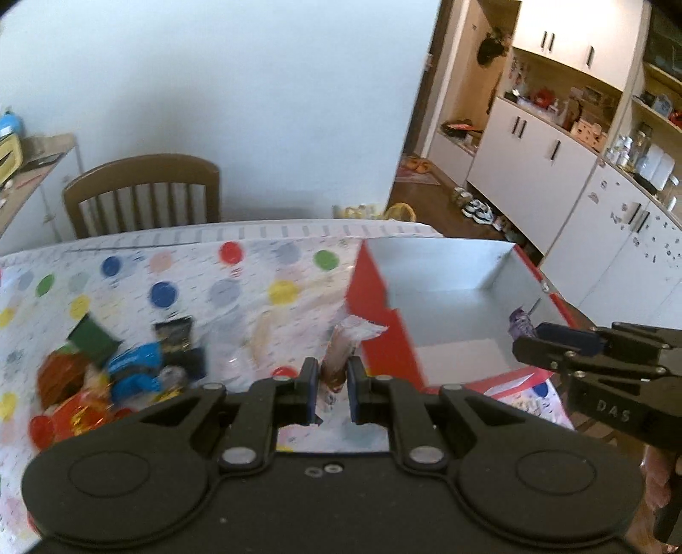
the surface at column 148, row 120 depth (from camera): 2.7 feet.
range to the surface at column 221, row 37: 2.3 feet.
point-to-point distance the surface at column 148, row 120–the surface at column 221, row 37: 1.2 feet.
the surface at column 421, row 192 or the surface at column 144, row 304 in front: The surface at column 144, row 304.
